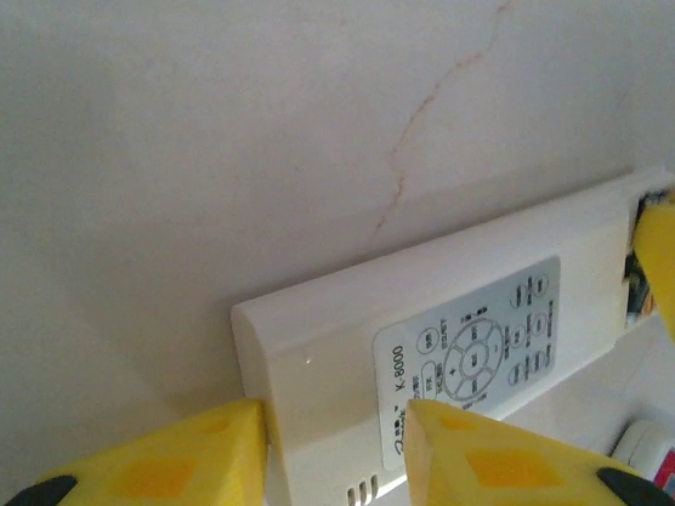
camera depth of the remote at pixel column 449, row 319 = 10.5 cm.
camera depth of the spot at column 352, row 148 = 10.2 cm.
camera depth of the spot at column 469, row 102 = 11.7 cm.
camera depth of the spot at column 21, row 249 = 7.2 cm.
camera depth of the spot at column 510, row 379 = 12.4 cm.
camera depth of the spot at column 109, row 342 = 8.3 cm.
